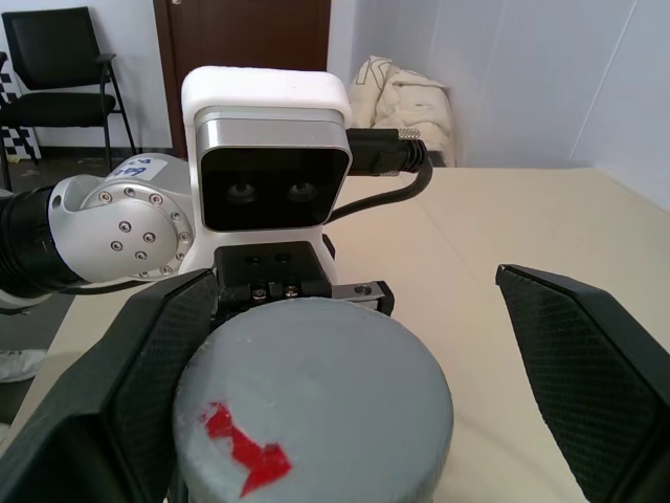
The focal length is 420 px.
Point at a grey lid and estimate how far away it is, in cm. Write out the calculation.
Pixel: (321, 377)
Edge pixels: (175, 400), (450, 400)
Size in the image = 450 - 175 = 275 px
Actual size ≈ 4.9 cm
Depth = focal length * actual size / size in the image = 420 * 4.9 / 275 = 7.5 cm
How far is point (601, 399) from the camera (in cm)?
6.5
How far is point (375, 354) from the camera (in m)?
0.080
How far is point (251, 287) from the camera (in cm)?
13.3
